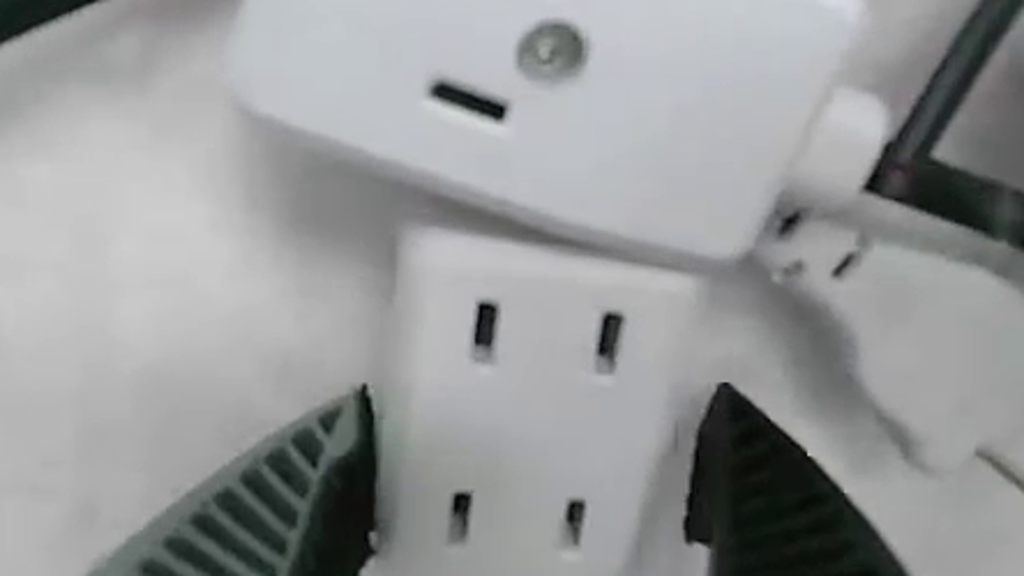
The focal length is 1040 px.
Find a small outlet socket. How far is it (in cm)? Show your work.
Position in the image: (524, 351)
Edge pixels: (377, 426), (656, 476)
Size in the image = sqrt((656 - 377)^2 + (476 - 426)^2) = 283 px
Actual size: about 2.9 cm
Distance from the camera = focal length * actual size / size in the image = 1040 * 2.9 / 283 = 10.7 cm
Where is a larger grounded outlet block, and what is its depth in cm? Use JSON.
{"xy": [545, 54], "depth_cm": 8.8}
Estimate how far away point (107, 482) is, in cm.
13.2
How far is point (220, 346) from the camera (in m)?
0.125
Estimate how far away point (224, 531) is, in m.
0.099
